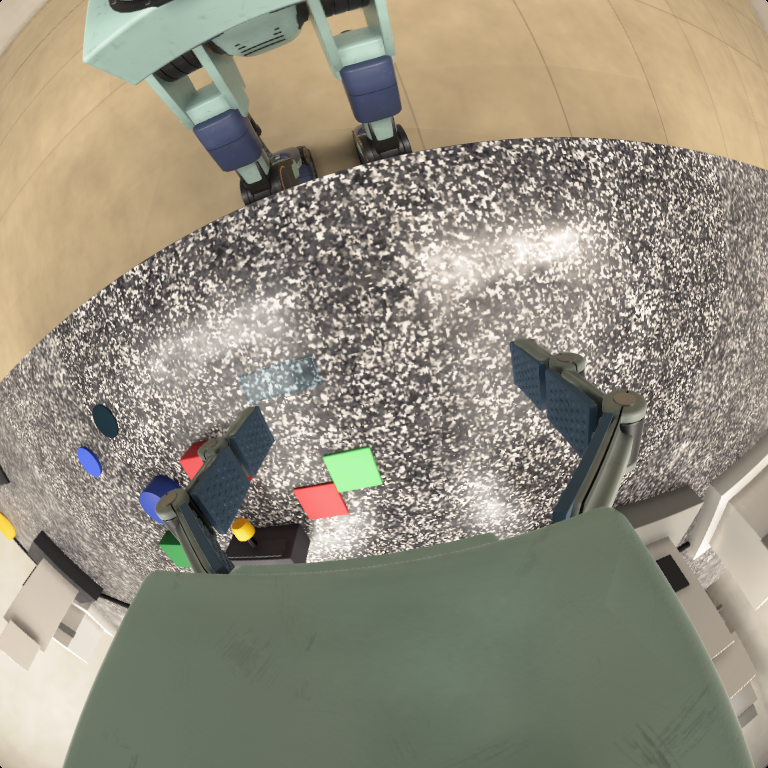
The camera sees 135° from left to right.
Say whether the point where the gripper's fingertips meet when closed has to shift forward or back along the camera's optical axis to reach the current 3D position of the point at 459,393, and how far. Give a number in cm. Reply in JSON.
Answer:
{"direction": "forward", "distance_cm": 24.5}

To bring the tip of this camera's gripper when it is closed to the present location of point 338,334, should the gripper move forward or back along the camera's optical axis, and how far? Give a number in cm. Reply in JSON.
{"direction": "forward", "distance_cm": 21.4}

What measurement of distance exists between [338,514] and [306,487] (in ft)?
0.236

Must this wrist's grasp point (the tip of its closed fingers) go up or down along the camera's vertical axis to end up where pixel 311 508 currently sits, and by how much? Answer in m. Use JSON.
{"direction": "down", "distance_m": 0.194}

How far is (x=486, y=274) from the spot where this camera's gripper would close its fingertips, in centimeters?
25.6

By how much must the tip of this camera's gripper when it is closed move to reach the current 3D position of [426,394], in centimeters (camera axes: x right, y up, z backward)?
(5.4, -0.8, -24.6)

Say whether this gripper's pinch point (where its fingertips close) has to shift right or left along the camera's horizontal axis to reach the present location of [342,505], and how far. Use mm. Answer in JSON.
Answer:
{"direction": "left", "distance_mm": 65}

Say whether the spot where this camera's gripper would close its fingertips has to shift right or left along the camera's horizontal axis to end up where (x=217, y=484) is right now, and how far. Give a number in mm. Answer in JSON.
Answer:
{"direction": "left", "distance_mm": 70}

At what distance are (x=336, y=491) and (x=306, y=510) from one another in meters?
0.070

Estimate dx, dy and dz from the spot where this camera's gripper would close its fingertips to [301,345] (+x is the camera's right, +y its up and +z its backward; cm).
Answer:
(-10.1, 5.3, -21.9)

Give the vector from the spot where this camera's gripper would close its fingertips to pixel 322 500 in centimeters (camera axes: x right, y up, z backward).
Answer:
(-9.6, -17.6, -31.1)

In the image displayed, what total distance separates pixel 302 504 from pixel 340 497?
6.6 cm

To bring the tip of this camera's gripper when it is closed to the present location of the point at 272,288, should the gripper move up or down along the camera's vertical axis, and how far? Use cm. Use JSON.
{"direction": "up", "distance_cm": 11.9}

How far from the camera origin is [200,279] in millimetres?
352

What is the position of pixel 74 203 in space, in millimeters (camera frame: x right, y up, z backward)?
(-1486, 866, -881)

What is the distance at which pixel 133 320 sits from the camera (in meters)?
0.370

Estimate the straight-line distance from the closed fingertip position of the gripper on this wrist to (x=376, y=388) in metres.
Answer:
0.242

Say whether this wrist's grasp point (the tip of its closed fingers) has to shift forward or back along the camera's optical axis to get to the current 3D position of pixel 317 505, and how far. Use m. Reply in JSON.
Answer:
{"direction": "forward", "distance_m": 0.316}

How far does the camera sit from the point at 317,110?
842 millimetres

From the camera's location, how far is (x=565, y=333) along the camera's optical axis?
0.381 metres
